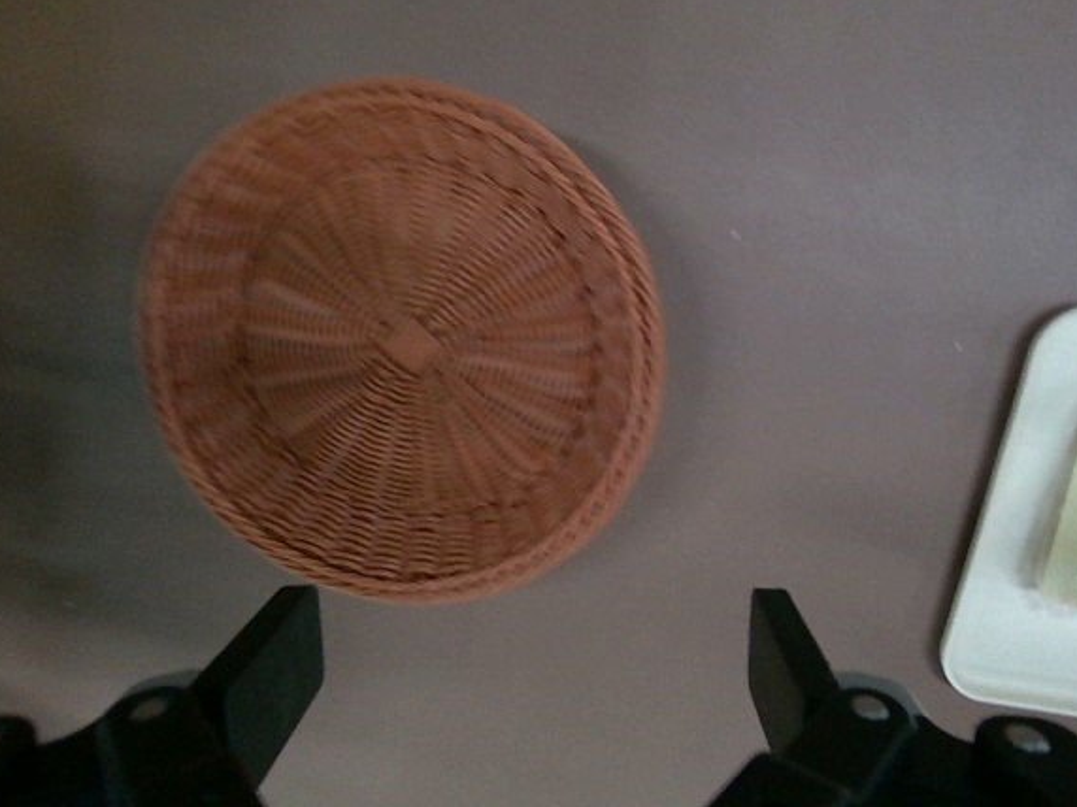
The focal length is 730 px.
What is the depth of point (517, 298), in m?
0.430
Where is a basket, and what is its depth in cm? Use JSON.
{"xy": [404, 344], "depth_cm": 44.1}
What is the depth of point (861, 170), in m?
0.421
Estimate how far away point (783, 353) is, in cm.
44.5
